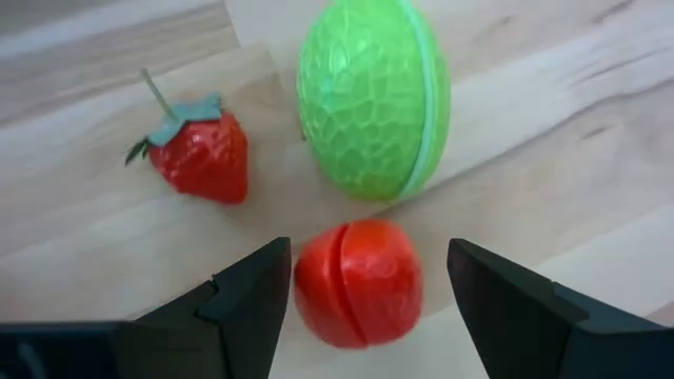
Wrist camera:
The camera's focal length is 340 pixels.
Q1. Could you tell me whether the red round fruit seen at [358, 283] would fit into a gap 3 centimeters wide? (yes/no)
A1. no

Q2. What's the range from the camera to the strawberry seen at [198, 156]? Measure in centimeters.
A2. 10.5

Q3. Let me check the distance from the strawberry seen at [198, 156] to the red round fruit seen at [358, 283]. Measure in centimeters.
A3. 6.2

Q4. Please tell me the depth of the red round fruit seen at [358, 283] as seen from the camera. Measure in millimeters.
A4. 102

